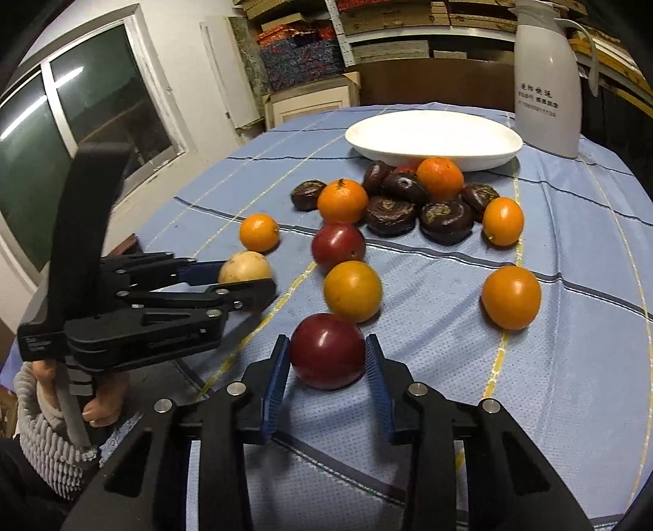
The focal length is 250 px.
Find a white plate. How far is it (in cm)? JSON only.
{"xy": [407, 137], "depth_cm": 35.1}
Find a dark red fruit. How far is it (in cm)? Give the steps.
Pixel: (338, 242)
Edge pixels: (312, 253), (362, 236)
Span in the image = √((362 - 312)² + (253 - 236)²) = 53 px
True span ≈ 3.7 cm
Depth = focal length · true span / span in the image = 250 · 3.7 / 53 = 17.5 cm
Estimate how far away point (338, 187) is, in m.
0.208
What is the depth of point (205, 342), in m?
0.109
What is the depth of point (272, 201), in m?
0.302
